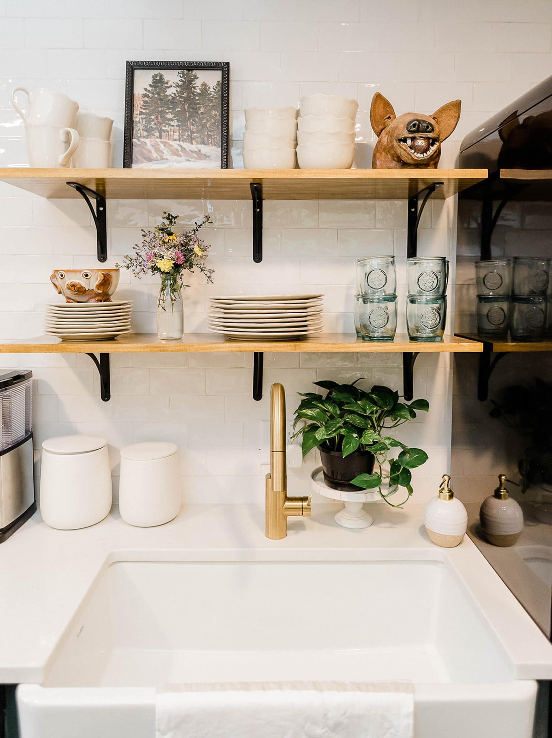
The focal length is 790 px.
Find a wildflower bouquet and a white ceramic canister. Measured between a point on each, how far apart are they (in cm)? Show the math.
Wildflower bouquet: at (169, 257), depth ≈ 172.0 cm
White ceramic canister: at (74, 481), depth ≈ 182.1 cm
Offset in the image plane ≈ 55.1 cm
Depth offset = 182.1 - 172.0 = 10.1 cm
Distance = √(offset in the image plane² + depth offset²) = √(55.1² + 10.1²) = 56.0 cm
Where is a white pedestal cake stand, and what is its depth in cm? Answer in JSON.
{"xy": [348, 500], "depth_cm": 180.9}
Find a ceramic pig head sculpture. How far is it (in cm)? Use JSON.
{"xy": [410, 135], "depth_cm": 167.6}
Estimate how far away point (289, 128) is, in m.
1.69
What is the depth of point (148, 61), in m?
1.85
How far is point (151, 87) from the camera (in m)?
1.85
